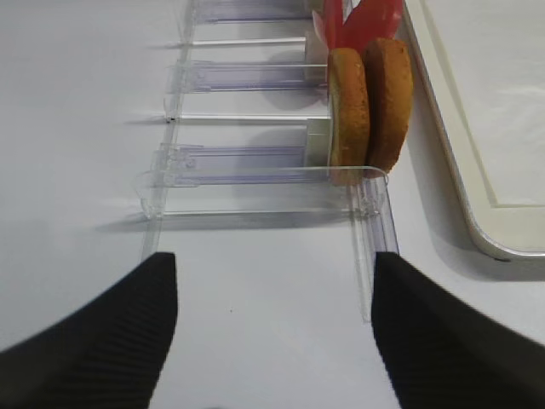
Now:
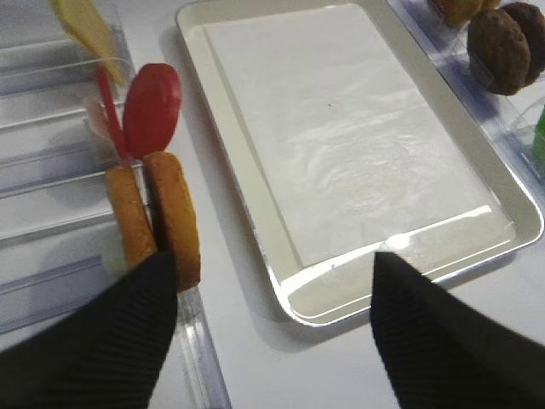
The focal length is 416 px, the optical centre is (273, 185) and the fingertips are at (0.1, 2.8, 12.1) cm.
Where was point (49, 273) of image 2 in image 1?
[254, 150]
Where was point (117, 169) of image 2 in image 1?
[344, 46]
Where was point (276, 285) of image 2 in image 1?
[467, 205]
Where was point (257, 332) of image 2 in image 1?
[436, 251]
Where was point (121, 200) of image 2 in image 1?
[347, 60]
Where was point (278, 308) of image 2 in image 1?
[470, 226]
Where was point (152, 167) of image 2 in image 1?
[377, 43]
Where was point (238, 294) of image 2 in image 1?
[421, 211]
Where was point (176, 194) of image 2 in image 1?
[399, 62]
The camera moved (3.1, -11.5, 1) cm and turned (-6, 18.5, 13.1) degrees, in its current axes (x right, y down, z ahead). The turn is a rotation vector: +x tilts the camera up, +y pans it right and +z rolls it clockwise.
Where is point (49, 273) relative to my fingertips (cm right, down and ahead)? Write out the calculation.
In image 1: (254, 150)
Lens distortion: small
Without the rotation = (254, 150) rotated by (6, -18.5, -13.1) degrees = (98, 123)
Shift in y = 123 - 273 = -150 px
Pixels from centre = 123 - 185 = -62 px
Depth = (focal length × move down - pixels from centre × move ahead) / shift = (416 × (-11.5) - (-62) × 1) / (-150) = (-4784 - (-62)) / (-150) = -4722 / (-150) = 31.5 cm
Right of the camera ≈ -16.7 cm
Down from the camera ≈ 6.6 cm
From the fingertips = (right, down, depth) - fingertips = (-16.7, 6.6, 31.5) - (0.1, 2.8, 12.1) = (-16.8, 3.8, 19.4) cm
If I closed now, would that point be between the fingertips? no
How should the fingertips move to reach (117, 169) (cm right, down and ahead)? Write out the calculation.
In image 1: (344, 46)
Lens distortion: small
Without the rotation = (344, 46) rotated by (6, -18.5, -13.1) degrees = (169, -4)
Shift in y = -4 - 169 = -173 px
Pixels from centre = -4 - 185 = -189 px
Depth = (focal length × move down - pixels from centre × move ahead) / shift = (416 × (-11.5) - (-189) × 1) / (-173) = (-4784 - (-189)) / (-173) = -4595 / (-173) = 26.6 cm
Right of the camera = (x - centre x) × depth / focal length = (117 - 273) × 26.6 / 416 = -10.0 cm
Down from the camera = (y - centre y) × depth / focal length = (169 - 185) × 26.6 / 416 = -1.0 cm
From the fingertips = (right, down, depth) - fingertips = (-10.0, -1.0, 26.6) - (0.1, 2.8, 12.1) = (-10.1, -3.8, 14.5) cm
If I closed now, would that point be between the fingertips? no
